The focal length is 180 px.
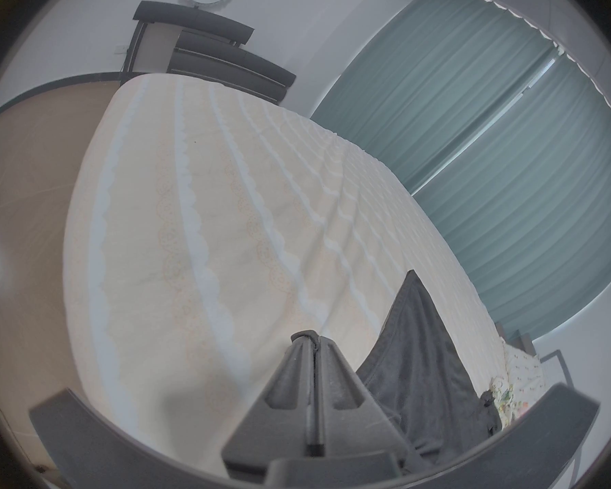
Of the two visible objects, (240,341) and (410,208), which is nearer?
(240,341)

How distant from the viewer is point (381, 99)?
135.7 cm

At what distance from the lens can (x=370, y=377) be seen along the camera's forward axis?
5.37 inches

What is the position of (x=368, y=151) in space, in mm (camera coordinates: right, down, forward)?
(618, -926, 1585)

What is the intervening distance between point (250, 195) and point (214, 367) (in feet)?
0.558

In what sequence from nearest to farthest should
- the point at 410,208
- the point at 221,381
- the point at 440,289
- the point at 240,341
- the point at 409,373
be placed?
the point at 221,381 < the point at 240,341 < the point at 409,373 < the point at 440,289 < the point at 410,208

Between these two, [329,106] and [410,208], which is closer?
[410,208]

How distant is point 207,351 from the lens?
0.091m

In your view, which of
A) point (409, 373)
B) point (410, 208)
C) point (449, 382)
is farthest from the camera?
point (410, 208)

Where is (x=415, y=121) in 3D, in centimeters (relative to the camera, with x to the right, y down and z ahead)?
(95.6, -109.8, 121.0)

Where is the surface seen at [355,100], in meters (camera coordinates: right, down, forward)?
(0.517, -1.543, 1.539)

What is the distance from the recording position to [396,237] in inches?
15.25

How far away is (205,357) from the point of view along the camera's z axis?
8.8 centimetres

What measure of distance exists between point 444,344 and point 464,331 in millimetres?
234

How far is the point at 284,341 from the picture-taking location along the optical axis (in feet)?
0.399

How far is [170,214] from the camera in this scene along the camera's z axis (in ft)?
0.414

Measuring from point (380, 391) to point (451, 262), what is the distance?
87.0 centimetres

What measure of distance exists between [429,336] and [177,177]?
39.5 cm

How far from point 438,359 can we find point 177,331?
33.4 centimetres

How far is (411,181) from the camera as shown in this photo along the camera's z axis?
1362 millimetres

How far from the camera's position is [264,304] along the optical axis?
0.131 meters

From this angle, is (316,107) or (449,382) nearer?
(449,382)

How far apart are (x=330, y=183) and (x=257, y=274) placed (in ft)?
0.848
